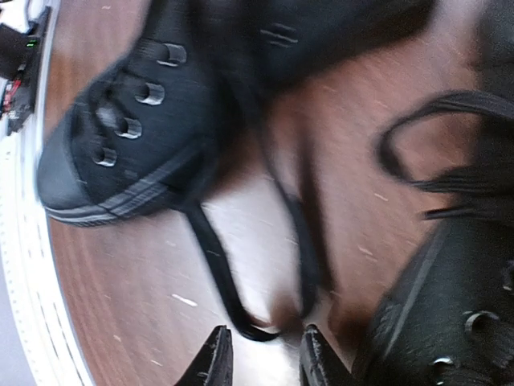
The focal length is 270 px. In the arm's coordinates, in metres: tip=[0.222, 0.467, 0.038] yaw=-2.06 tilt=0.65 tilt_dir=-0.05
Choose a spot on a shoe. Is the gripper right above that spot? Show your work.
Shoe: pixel (134, 149)
Going straight down, the gripper lands at: (280, 320)
Gap right in the image: about -0.047 m
Gap up in the image: about 0.072 m
Image right, in the arm's axes = (cos(yaw), sin(yaw)) = (cos(-2.06), sin(-2.06)) = (-0.470, -0.883)
Image up, in the arm's axes = (-sin(yaw), cos(yaw)) = (0.883, -0.470)
Move = gap right * image right + gap up * image up = -0.047 * (-0.470, -0.883) + 0.072 * (0.883, -0.470) = (0.086, 0.008) m
Target = tip + move = (0.222, 0.467) + (0.086, 0.008) = (0.308, 0.475) m
Distance to move = sqrt(0.086^2 + 0.008^2) = 0.086 m
Lined up (within 0.02 m)? 0.086 >= 0.02, so no
